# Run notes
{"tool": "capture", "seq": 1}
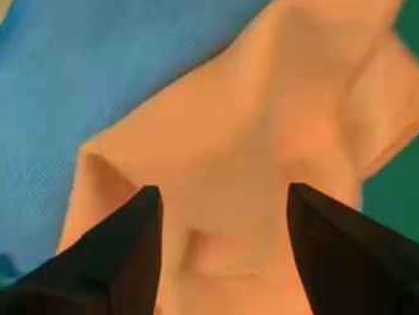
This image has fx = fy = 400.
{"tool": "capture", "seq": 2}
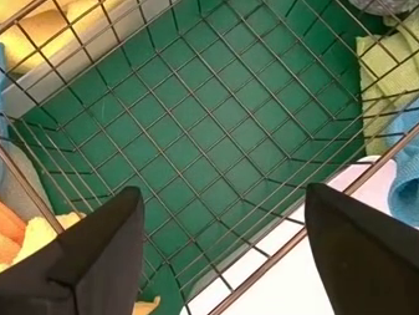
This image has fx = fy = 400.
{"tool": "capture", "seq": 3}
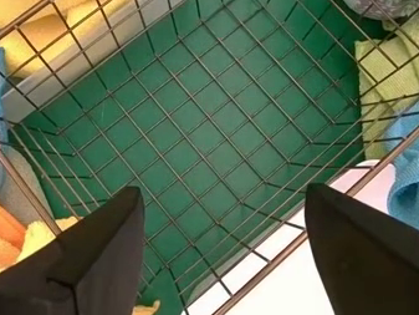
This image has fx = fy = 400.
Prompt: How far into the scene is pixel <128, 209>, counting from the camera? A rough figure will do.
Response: ~9 cm

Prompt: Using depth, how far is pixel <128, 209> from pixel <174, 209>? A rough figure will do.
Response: ~27 cm

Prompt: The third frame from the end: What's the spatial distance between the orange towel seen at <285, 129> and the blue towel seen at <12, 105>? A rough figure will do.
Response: ~10 cm

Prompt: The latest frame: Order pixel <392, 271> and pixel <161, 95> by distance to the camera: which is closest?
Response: pixel <392, 271>

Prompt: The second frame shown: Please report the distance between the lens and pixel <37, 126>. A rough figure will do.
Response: ~35 cm

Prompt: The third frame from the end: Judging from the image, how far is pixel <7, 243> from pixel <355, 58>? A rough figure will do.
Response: ~15 cm

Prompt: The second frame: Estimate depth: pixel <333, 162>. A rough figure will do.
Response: ~38 cm

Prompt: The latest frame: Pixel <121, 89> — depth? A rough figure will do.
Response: ~37 cm

